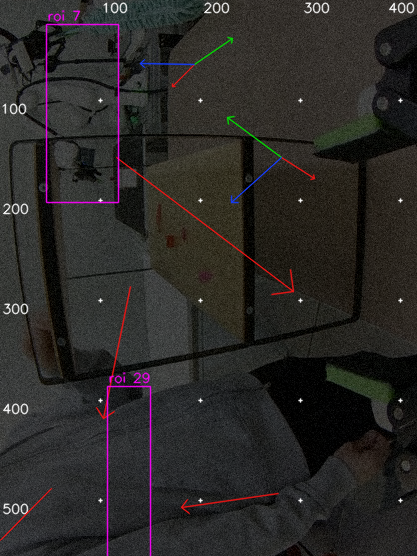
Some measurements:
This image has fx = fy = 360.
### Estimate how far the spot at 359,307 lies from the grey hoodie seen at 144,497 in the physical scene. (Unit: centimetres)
Around 39.7 cm

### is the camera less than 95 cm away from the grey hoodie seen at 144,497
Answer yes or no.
Yes

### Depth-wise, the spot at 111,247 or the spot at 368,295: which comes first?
The spot at 368,295

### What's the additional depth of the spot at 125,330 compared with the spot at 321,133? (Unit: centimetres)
Around 242.9 cm

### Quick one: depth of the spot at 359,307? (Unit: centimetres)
Around 41.0 cm

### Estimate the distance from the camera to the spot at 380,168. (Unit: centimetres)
Around 35.4 cm

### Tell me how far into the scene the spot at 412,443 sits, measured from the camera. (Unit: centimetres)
Around 9.0 cm

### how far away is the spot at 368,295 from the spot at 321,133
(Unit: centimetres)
Around 21.8 cm

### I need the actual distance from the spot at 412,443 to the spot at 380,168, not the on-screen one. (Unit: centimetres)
Around 33.8 cm

